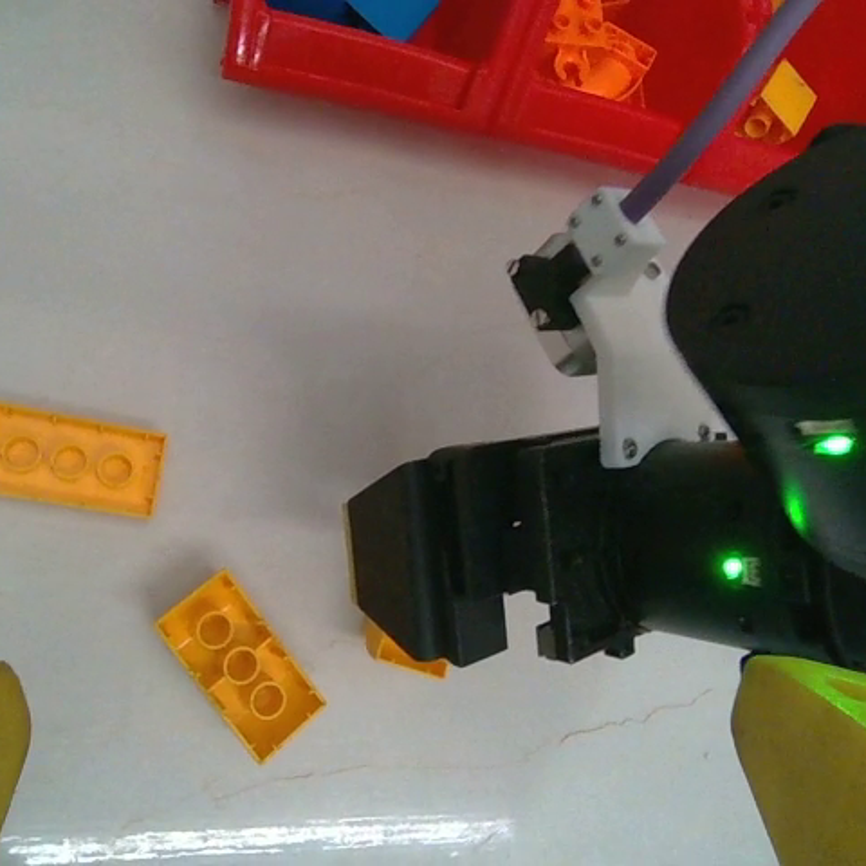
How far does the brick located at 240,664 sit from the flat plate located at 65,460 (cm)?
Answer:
9.5 centimetres
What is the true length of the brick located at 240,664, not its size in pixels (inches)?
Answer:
2.4 inches
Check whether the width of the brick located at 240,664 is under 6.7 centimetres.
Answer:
yes
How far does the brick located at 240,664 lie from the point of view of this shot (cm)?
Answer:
25.0 centimetres
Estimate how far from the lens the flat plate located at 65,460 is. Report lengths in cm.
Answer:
25.2 centimetres
